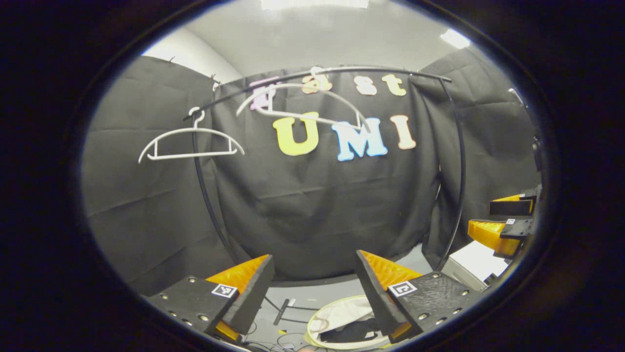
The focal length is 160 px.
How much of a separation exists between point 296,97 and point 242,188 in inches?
33.21

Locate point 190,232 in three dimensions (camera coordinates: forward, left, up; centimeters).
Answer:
(64.4, 68.9, -34.9)

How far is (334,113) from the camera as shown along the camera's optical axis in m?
0.991

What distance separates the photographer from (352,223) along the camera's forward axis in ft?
3.077

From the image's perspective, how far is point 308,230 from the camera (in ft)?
3.130

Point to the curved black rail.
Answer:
[286, 77]

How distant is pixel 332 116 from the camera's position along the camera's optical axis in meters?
0.991

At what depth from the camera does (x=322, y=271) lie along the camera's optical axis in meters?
1.008

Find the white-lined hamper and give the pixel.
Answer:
(349, 311)

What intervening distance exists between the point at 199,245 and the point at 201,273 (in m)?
0.218

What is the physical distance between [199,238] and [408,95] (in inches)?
73.11

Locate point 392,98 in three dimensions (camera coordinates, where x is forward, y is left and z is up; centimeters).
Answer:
(89.7, -60.0, 68.1)

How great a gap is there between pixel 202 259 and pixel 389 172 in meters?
1.328

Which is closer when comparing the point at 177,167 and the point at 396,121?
the point at 177,167

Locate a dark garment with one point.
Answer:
(349, 333)

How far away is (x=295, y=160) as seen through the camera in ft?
3.139

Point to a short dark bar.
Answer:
[281,311]

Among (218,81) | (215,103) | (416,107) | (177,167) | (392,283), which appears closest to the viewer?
(392,283)

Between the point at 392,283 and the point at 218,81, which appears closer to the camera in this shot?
the point at 392,283

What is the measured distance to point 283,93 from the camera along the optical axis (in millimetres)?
1036

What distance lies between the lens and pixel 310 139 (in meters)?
0.964
